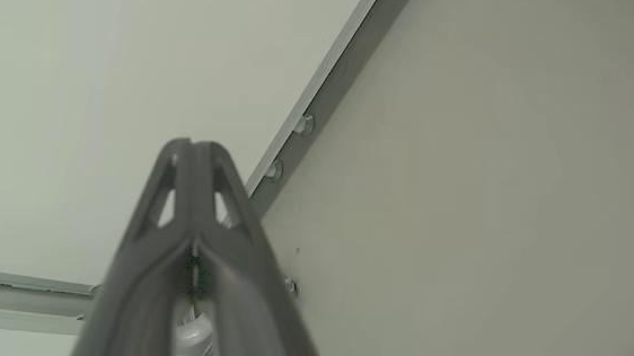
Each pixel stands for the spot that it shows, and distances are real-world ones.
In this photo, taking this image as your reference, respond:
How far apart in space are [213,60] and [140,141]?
160 mm

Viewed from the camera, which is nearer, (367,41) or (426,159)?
(426,159)

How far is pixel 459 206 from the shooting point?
0.657m

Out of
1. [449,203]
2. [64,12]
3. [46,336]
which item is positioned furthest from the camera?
[46,336]

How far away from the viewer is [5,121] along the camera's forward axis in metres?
0.652

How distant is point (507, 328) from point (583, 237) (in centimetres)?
11.3

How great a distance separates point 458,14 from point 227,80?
29.1 cm

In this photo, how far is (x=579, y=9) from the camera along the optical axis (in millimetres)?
580

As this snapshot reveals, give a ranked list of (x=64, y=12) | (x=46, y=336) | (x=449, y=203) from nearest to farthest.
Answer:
(x=64, y=12) → (x=449, y=203) → (x=46, y=336)

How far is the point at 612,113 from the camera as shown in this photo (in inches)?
21.44

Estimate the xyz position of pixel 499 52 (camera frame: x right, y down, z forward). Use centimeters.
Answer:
(19.0, -13.6, 64.6)

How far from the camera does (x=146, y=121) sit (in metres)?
0.733

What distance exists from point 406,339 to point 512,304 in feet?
0.458

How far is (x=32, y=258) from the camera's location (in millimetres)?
831

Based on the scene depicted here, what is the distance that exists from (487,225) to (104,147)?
1.571ft

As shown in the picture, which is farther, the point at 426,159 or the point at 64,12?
the point at 426,159

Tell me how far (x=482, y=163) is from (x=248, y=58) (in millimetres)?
301

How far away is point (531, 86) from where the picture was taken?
0.610 m

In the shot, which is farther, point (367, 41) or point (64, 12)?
point (367, 41)

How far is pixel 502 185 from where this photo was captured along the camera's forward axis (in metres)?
0.621

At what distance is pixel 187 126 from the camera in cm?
76.2

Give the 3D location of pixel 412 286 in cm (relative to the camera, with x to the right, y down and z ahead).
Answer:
(10.1, 12.1, 69.1)

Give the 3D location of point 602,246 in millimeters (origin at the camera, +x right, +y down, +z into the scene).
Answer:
(230, 53, 536)
